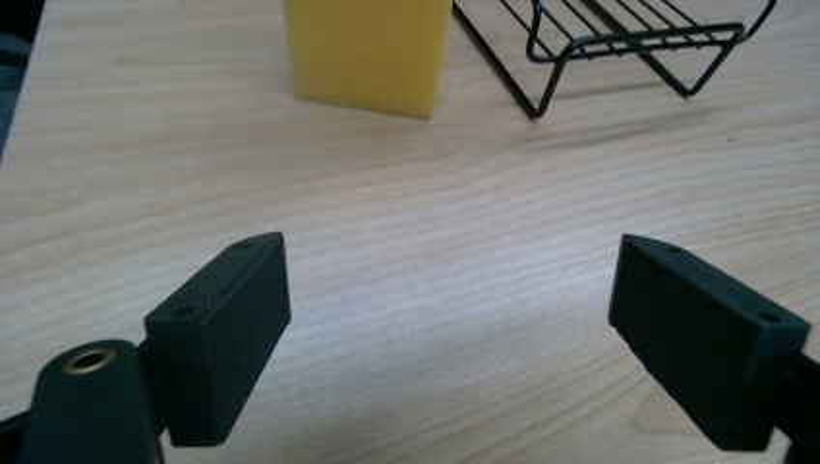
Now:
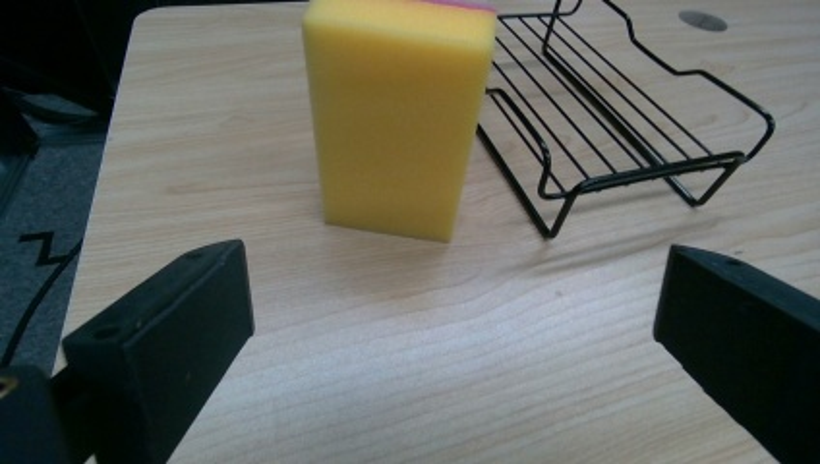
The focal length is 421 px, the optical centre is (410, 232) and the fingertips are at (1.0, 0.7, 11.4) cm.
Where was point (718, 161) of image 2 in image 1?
[714, 36]
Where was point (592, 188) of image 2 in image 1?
[581, 53]
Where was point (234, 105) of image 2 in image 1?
out of view
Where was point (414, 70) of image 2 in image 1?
out of view
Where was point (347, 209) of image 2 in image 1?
[318, 82]
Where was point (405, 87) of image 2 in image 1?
out of view
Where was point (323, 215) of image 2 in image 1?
[293, 90]
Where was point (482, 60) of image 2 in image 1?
out of view
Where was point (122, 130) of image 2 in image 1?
[62, 3]
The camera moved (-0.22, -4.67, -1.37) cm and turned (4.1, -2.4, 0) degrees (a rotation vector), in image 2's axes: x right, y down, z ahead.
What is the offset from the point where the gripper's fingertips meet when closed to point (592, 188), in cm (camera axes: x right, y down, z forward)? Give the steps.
In image 1: (581, 53)
Lens distortion: small
Corrected for the turn = (581, 53) rotated by (-4.1, 2.4, 0) degrees = (597, 85)
Disparity in y = 85 - 188 = -103 px
Pixels from centre = 85 - 232 = -147 px
Depth = (focal length * move down - pixels from centre * move ahead) / disparity = (421 * (-4.67) - (-147) * (-1.37)) / (-103) = (-1966.07 - 201.39) / (-103) = -2167.46 / (-103) = 21.0 cm
Right of the camera = (x - centre x) * depth / focal length = (592 - 410) * 21.0 / 421 = 9.1 cm
Down from the camera = (y - centre y) * depth / focal length = (188 - 232) * 21.0 / 421 = -2.2 cm
Offset = (right, down, depth) - fingertips = (9.1, -2.2, 21.0) - (1.0, 0.7, 11.4) = (8.1, -2.9, 9.6) cm
Is that point where the fingertips would close? no
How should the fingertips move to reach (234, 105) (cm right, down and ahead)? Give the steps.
In image 1: out of view, so can't triangulate
Depth: about 28.7 cm
Right of the camera = (x - centre x) * depth / focal length = (234 - 410) * 28.7 / 421 = -12.0 cm
Down from the camera = (y - centre y) * depth / focal length = (105 - 232) * 28.7 / 421 = -8.7 cm
Offset = (right, down, depth) - fingertips = (-12.0, -8.7, 28.7) - (1.0, 0.7, 11.4) = (-13.0, -9.4, 17.3) cm
Is that point where the fingertips would close? no
